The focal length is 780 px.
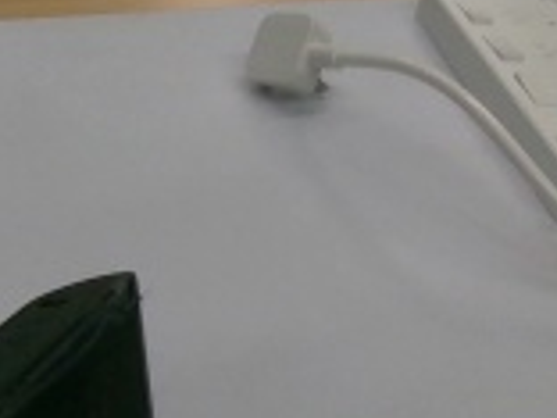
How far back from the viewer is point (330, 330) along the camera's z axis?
27.4cm

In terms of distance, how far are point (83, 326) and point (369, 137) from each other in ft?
1.006

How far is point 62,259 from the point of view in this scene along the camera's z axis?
29.3 centimetres

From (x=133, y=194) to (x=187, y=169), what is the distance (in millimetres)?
28

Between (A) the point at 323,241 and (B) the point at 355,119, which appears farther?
(B) the point at 355,119

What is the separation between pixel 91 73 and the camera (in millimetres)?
399

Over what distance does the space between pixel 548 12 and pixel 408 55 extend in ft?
0.322

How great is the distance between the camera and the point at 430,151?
37.2 cm

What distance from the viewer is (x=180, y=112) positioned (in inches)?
14.89

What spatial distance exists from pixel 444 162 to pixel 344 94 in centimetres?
7.1

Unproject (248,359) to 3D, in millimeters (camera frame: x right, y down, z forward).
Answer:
(-9, 50, 260)

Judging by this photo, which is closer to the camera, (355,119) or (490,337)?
(490,337)

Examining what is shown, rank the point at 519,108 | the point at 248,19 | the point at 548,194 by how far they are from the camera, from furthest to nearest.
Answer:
the point at 248,19 > the point at 519,108 > the point at 548,194

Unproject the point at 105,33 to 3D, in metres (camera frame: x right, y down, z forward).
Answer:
(-0.088, -0.091, 0.431)

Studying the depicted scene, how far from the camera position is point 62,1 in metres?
0.499

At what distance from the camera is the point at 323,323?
27.7 centimetres

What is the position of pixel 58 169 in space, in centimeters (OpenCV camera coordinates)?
(-8.7, -1.5, 33.5)

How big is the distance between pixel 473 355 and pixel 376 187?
0.332ft

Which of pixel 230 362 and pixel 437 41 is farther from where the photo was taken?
pixel 437 41

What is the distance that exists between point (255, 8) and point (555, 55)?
17.8 centimetres

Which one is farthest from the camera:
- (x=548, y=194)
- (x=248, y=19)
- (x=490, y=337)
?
(x=248, y=19)

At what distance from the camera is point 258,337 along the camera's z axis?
0.881 feet

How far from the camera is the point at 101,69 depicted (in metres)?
0.402
